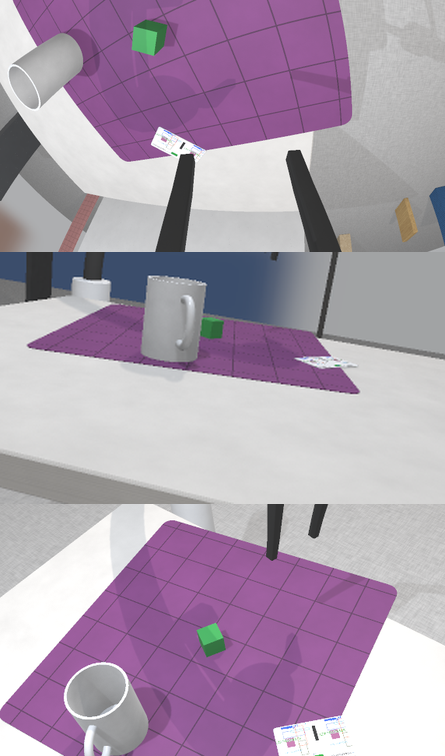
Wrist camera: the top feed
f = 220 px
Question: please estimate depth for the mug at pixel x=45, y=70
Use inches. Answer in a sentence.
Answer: The mug at pixel x=45, y=70 lies at roughly 8.0in from the camera.

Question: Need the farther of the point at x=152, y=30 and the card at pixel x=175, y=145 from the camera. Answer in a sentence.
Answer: Checking the point at x=152, y=30 against the card at pixel x=175, y=145, the farther from the camera turns out to be the card at pixel x=175, y=145.

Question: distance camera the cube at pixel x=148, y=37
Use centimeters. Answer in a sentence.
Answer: From the lens, the cube at pixel x=148, y=37 is about 20.8cm away.

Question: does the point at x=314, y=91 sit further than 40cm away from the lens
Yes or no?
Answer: No

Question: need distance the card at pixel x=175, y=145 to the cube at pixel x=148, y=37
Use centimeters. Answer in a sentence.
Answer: The 3D distance between the card at pixel x=175, y=145 and the cube at pixel x=148, y=37 comes to 19.4cm.

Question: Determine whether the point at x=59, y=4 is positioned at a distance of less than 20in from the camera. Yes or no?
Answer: Yes

